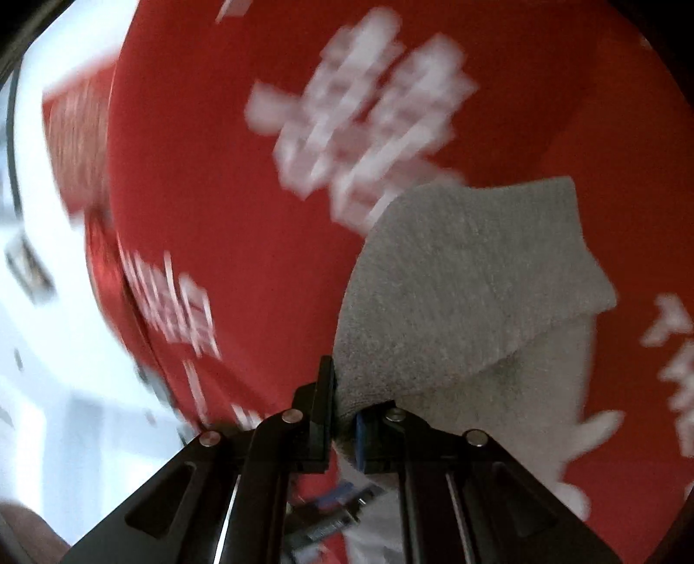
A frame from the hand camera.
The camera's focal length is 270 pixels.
### If I'm looking through this camera, how far away is the surface at 447,178? In centimeters, please. Number only.
22.1

### What distance separates the surface at 151,271 from the surface at 184,166? In centimeters, please. Number only.
25.0

### What depth does the camera see the surface at 253,319 at? In centimeters, please. Number only.
41.1

### Depth comparison between the surface at 325,87 and the surface at 184,166: which is farther?
surface at 184,166

### As seen in the photo, which lies farther from the camera: the surface at 260,449 or the surface at 151,271?
surface at 151,271

### Camera-to-surface at 201,446 range? In centimeters, please. Number only.
6.3

